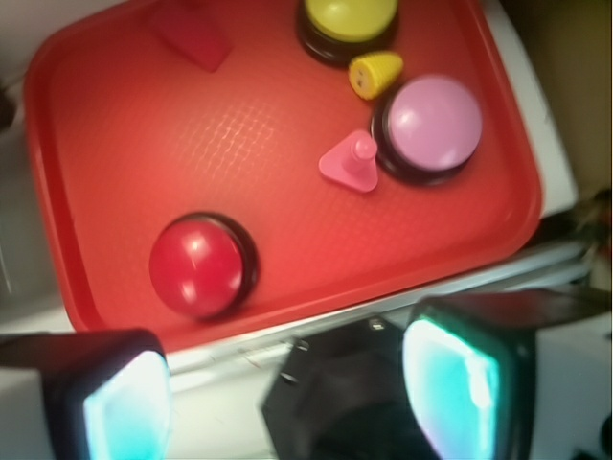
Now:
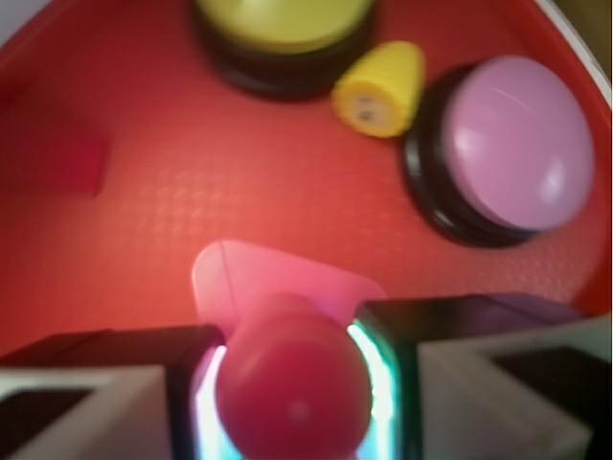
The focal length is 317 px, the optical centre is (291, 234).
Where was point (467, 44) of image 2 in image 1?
[442, 72]
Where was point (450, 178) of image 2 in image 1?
[386, 124]
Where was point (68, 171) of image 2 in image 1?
[206, 54]
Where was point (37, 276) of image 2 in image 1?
[166, 98]
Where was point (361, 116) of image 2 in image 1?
[357, 82]
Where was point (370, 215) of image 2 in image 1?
[344, 137]
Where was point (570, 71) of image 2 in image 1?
[503, 109]
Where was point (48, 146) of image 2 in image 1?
[201, 38]
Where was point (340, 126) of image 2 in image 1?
[348, 87]
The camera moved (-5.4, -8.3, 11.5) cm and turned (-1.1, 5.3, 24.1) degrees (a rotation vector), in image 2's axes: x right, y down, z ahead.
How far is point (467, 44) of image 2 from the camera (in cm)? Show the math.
Same point in image 1: (442, 72)
Lens distortion: too large to triangulate
Estimated depth ≈ 15.4 cm
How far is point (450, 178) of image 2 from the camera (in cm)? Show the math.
Same point in image 1: (386, 124)
Lens distortion: small
Corrected for the turn = (386, 124) rotated by (1.1, -5.3, -24.1) degrees = (303, 96)
Shift in x = 303 − 450 = -147 px
Pixels from centre = 303 − 291 = 12 px
Depth = (focal length × move right − pixels from centre × move ahead) / shift = (317 × (-5.4) − 12 × 11.5) / (-147) = (-1711.8 − 138) / (-147) = -1849.8 / (-147) = 12.6 cm
